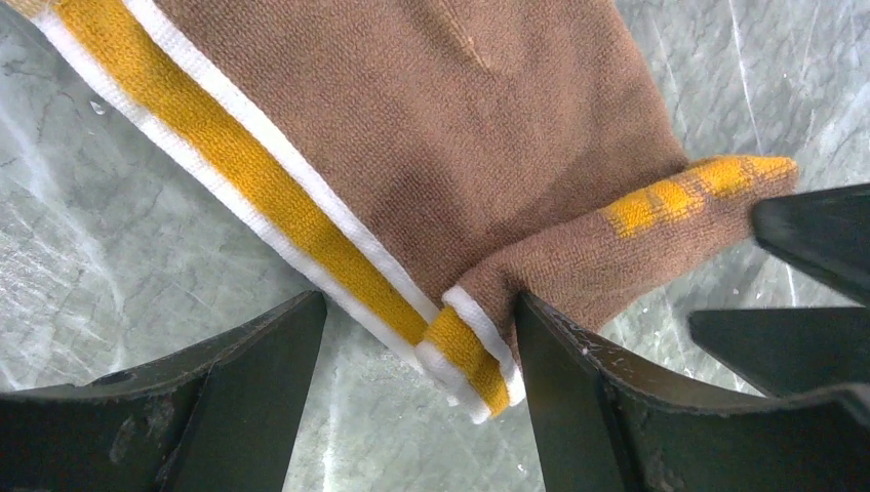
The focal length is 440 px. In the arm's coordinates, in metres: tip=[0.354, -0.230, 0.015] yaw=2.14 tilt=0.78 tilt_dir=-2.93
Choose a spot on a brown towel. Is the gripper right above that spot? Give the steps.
Brown towel: at (448, 125)
Going straight down, the gripper lands at: (415, 300)
Error right in the picture ≈ 0.008 m
Error up in the picture ≈ 0.057 m
Picture right, in the arm's axes = (cos(yaw), sin(yaw)) = (cos(2.14), sin(2.14)) = (-0.539, 0.842)
Picture up, in the arm's axes = (-sin(yaw), cos(yaw)) = (-0.842, -0.539)
Move = error right * picture right + error up * picture up = 0.008 * (-0.539, 0.842) + 0.057 * (-0.842, -0.539) = (-0.052, -0.024) m
Goal = tip + move = (0.354, -0.230) + (-0.052, -0.024) = (0.302, -0.254) m
Distance to move = sqrt((-0.052)^2 + (-0.024)^2) = 0.057 m
Lined up (within 0.02 m)? 0.057 >= 0.02, so no
